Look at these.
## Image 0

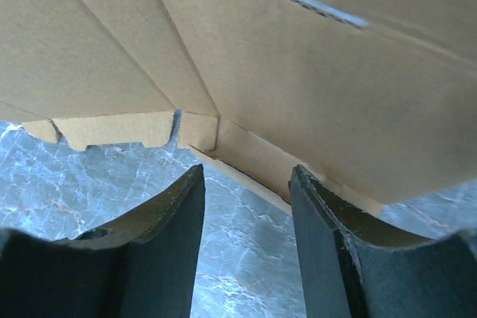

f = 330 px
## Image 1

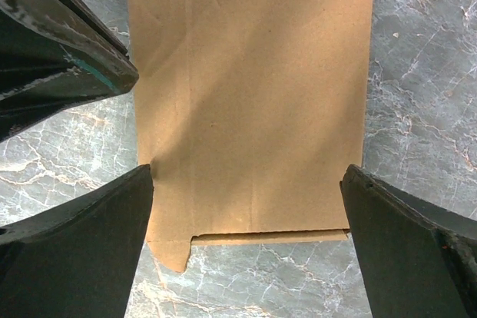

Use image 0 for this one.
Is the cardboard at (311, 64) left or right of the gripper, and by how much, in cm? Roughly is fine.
right by 2 centimeters

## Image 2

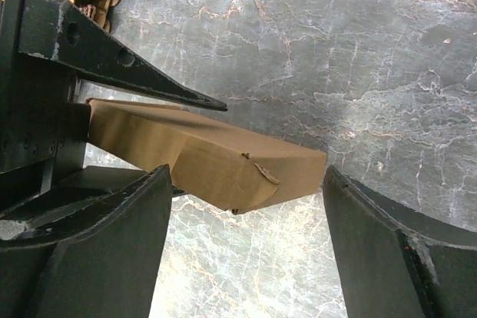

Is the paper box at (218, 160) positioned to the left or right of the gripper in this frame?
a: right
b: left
b

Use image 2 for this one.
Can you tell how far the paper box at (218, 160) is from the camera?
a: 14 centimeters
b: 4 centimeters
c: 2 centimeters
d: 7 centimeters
a

